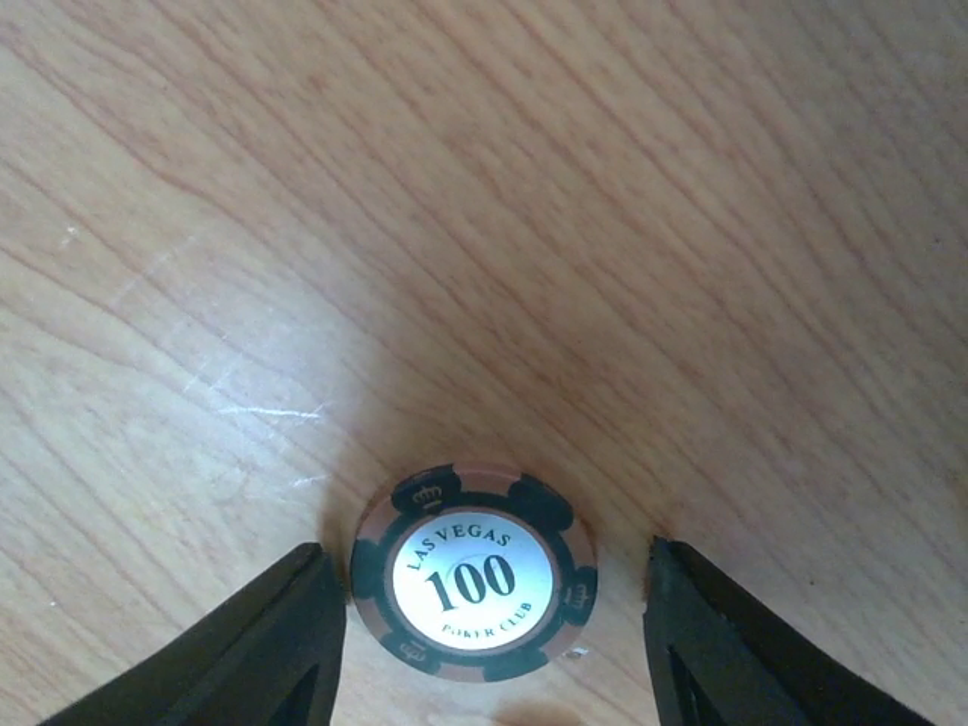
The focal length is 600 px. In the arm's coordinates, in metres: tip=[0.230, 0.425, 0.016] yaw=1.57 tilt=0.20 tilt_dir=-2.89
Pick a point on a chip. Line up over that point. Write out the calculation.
Chip: pixel (475, 573)
Spot straight below the gripper: (491, 572)
Offset right in the picture ≈ -0.002 m
Offset up in the picture ≈ 0.002 m
Picture right, in the arm's axes = (cos(yaw), sin(yaw)) = (cos(1.57), sin(1.57)) = (0.001, 1.000)
Picture up, in the arm's axes = (-sin(yaw), cos(yaw)) = (-1.000, 0.001)
Move = offset right * picture right + offset up * picture up = -0.002 * (0.001, 1.000) + 0.002 * (-1.000, 0.001) = (-0.002, -0.002) m
Goal = tip + move = (0.230, 0.425) + (-0.002, -0.002) = (0.228, 0.423) m
Length of the move = sqrt((-0.002)^2 + (-0.002)^2) = 0.003 m
Lined up before the move (within 0.02 m)? 0.003 < 0.02, so yes
